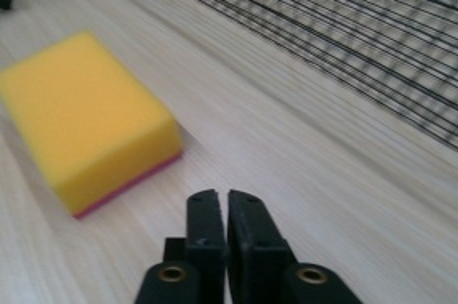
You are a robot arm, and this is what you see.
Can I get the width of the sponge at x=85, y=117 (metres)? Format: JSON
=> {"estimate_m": 0.069}
